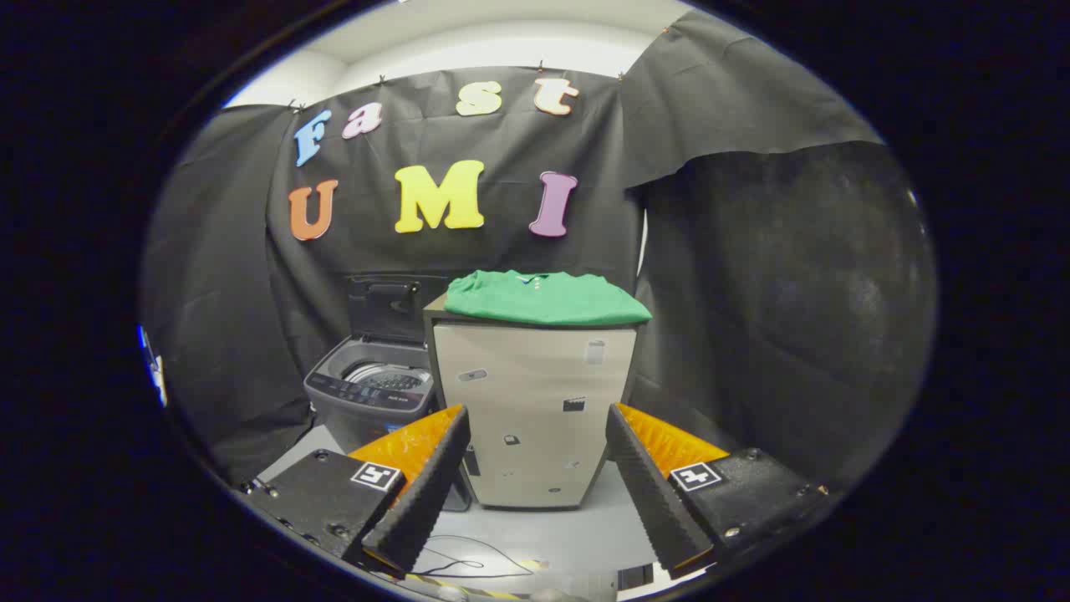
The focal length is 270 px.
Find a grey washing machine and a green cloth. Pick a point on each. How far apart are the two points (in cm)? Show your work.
Grey washing machine: at (354, 385), depth ≈ 49.7 cm
Green cloth: at (563, 299), depth ≈ 49.5 cm
Gap across the image ≈ 53.8 cm
Depth gap = 49.7 − 49.5 = 0.2 cm
Straight-line distance = √(gap across the image² + depth gap²) = √(53.8² + 0.2²) = 53.8 cm
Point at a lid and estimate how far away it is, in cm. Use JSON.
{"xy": [388, 295], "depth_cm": 68.5}
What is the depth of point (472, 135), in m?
0.817
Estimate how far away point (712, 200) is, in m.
0.536
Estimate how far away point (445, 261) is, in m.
0.980
